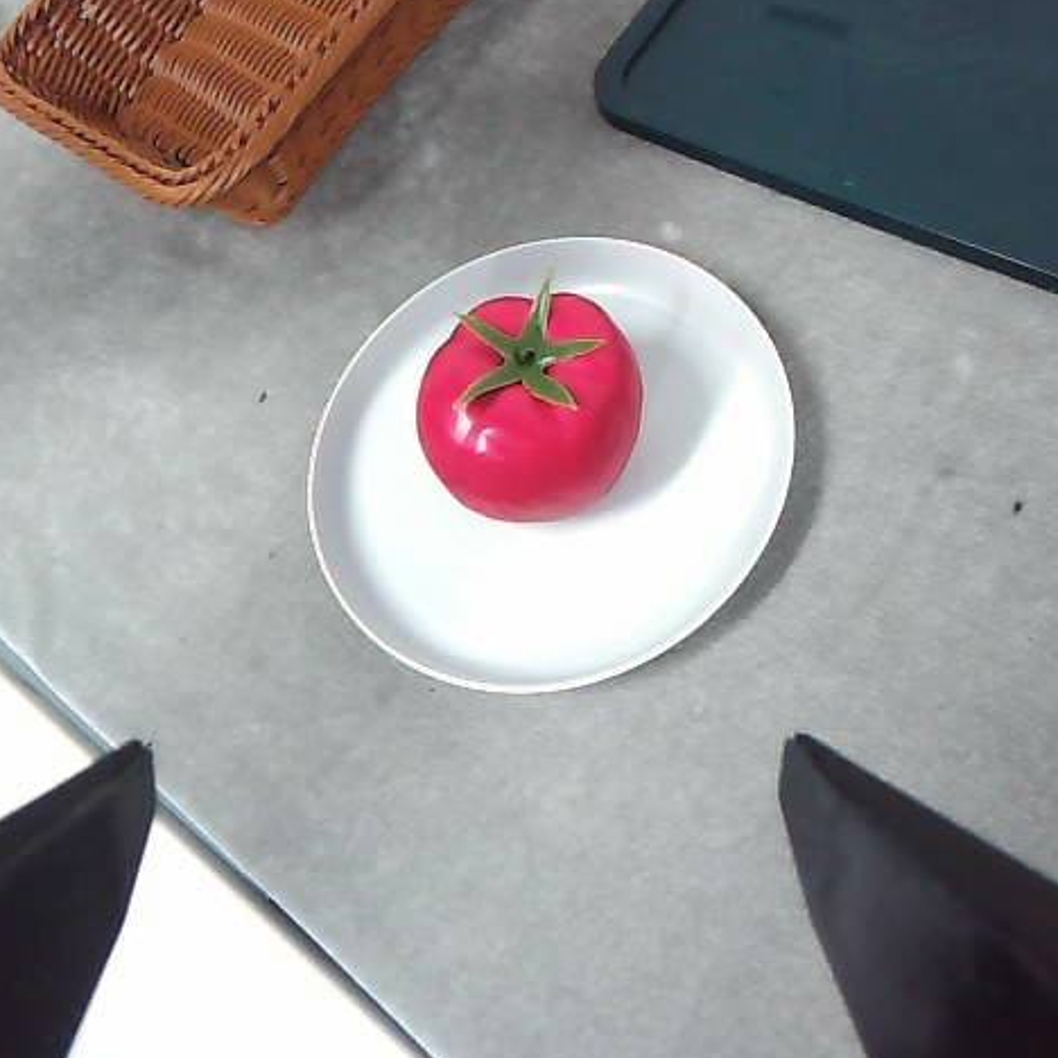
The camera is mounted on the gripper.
Prompt: To pick up the white plate, how wide is it across in cm? Round it. Say it as you would aloud.
Response: eighteen centimetres

Prompt: Can I get the width of the tomato in cm? Round it. Say it as you would aloud.
Response: eight centimetres

